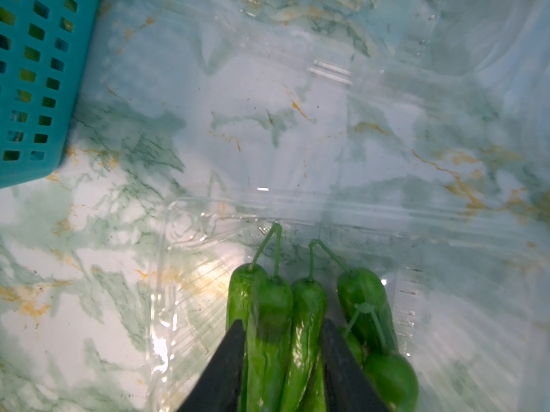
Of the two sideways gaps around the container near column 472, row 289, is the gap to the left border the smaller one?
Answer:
No.
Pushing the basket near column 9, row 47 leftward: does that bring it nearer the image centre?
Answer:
No.
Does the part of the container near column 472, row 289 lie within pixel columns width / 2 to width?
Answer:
Yes.
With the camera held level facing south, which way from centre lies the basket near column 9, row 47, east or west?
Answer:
East.
